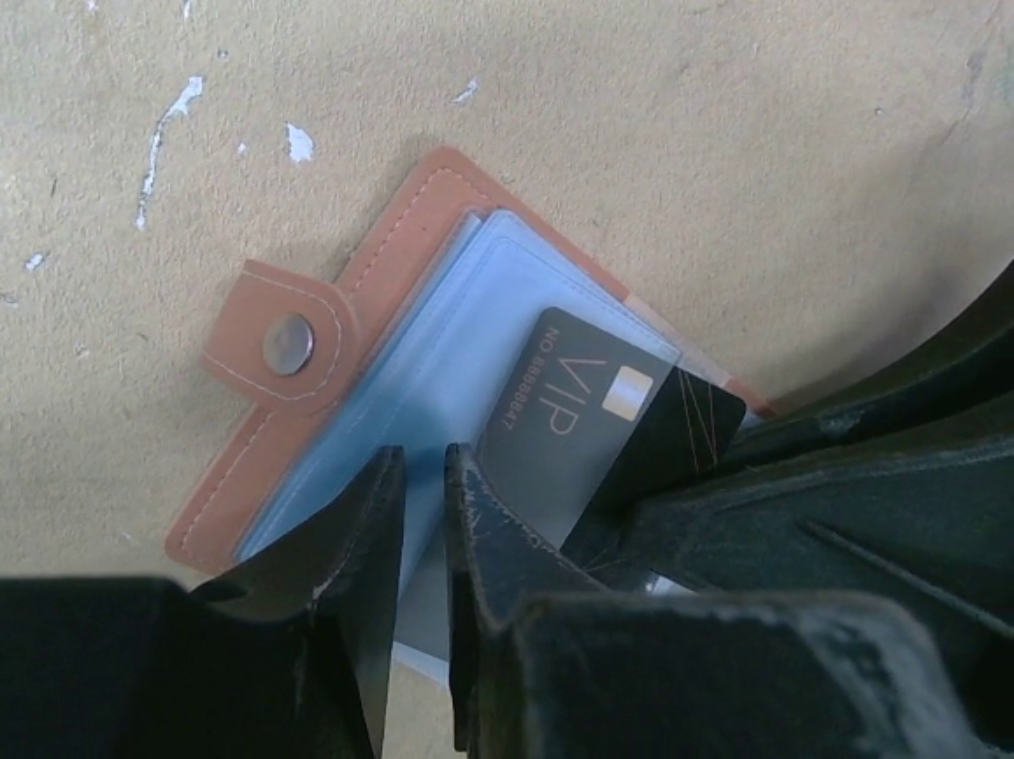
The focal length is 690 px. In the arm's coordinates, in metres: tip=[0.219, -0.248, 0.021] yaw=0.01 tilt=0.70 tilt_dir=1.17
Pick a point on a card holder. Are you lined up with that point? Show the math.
Card holder: at (392, 242)
Where the gripper would land if it went straight down: (419, 453)
Error right in the image ~ -0.005 m
Error up in the image ~ 0.046 m
Image right, in the arm's axes = (cos(yaw), sin(yaw)) = (cos(0.01), sin(0.01)) = (1.000, 0.010)
Image up, in the arm's axes = (-sin(yaw), cos(yaw)) = (-0.010, 1.000)
Move = error right * image right + error up * image up = -0.005 * (1.000, 0.010) + 0.046 * (-0.010, 1.000) = (-0.005, 0.046) m
Goal = tip + move = (0.219, -0.248) + (-0.005, 0.046) = (0.214, -0.202) m
Length of the move = sqrt((-0.005)**2 + 0.046**2) = 0.046 m
Lined up (within 0.02 m)? 0.046 >= 0.02, so no
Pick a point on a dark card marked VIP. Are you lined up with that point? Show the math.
Dark card marked VIP: at (585, 409)
Where the gripper would land if it went straight down: (419, 453)
Error right in the image ~ 0.037 m
Error up in the image ~ 0.009 m
Image right, in the arm's axes = (cos(yaw), sin(yaw)) = (cos(0.01), sin(0.01)) = (1.000, 0.010)
Image up, in the arm's axes = (-sin(yaw), cos(yaw)) = (-0.010, 1.000)
Move = error right * image right + error up * image up = 0.037 * (1.000, 0.010) + 0.009 * (-0.010, 1.000) = (0.037, 0.009) m
Goal = tip + move = (0.219, -0.248) + (0.037, 0.009) = (0.256, -0.239) m
Length of the move = sqrt(0.037**2 + 0.009**2) = 0.038 m
Lined up (within 0.02 m)? 0.038 >= 0.02, so no
